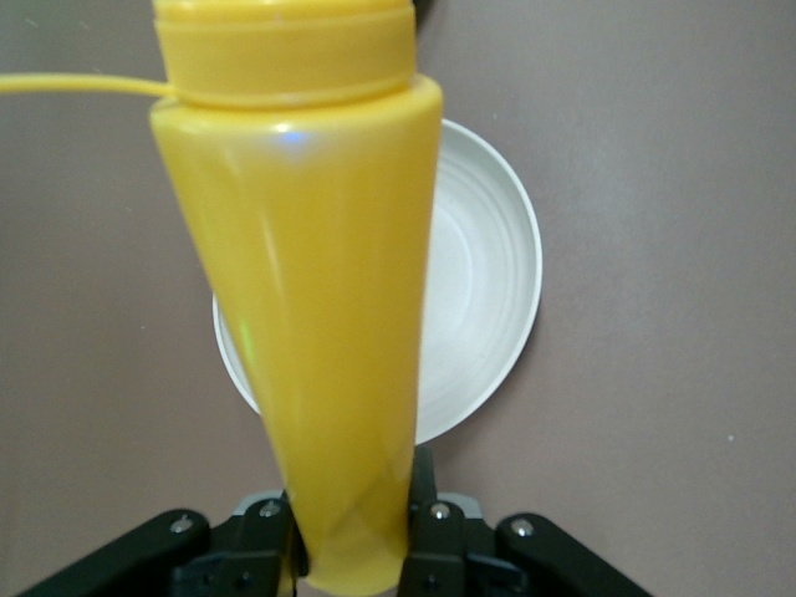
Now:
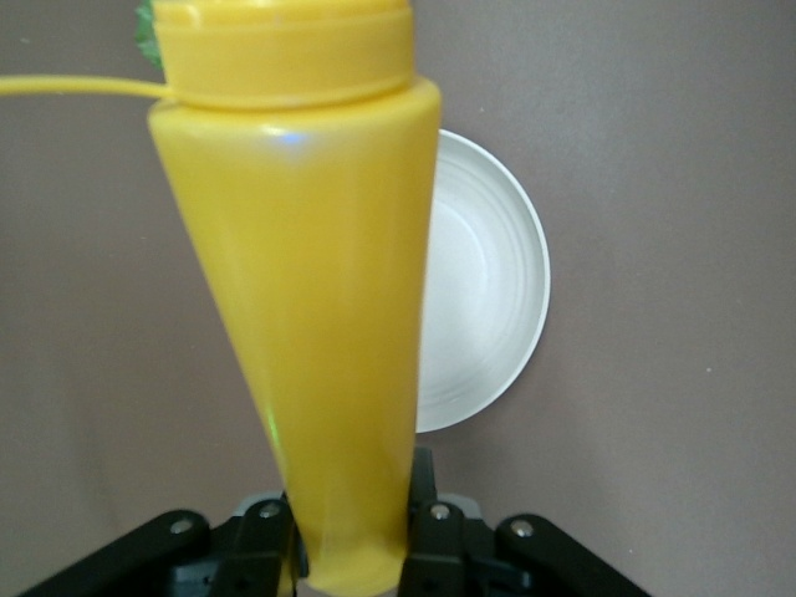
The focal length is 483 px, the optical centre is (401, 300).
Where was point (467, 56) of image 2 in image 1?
[479, 59]
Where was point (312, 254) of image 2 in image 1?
moved
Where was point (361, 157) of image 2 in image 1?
moved
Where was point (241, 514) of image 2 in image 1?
on the gripper
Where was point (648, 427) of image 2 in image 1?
[655, 489]
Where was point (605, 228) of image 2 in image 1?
[613, 238]
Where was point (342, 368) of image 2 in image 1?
moved
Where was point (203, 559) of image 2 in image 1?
on the gripper
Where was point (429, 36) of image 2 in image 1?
[444, 40]
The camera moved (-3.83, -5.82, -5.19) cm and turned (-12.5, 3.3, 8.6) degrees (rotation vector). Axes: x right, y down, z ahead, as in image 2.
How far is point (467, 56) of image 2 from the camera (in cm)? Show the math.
Same point in image 1: (479, 59)
Lens distortion: small
Corrected for the turn = (479, 59) rotated by (12.5, -3.3, -8.6) degrees = (410, -98)
Disparity in y = -98 - 56 = -154 px
Pixels from centre = -98 - 300 = -398 px
Depth = (focal length · move down - pixels from centre · move ahead) / disparity = (483 · (-5.82) - (-398) · (-5.19)) / (-154) = (-2811.06 - 2065.62) / (-154) = -4876.68 / (-154) = 31.7 cm
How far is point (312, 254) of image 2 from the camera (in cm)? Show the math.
Same point in image 1: it moved, so can't triangulate
Depth by eye ≈ 6.5 cm
